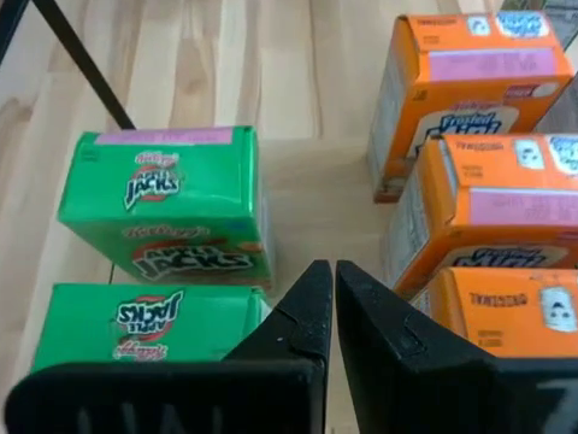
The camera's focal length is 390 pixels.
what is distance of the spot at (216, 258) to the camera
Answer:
about 18.1 cm
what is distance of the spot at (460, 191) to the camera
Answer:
about 13.7 cm
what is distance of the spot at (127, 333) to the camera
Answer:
about 12.4 cm
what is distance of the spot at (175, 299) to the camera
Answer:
about 12.9 cm
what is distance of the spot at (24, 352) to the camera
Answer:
about 28.7 cm
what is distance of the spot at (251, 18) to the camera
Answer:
about 42.7 cm
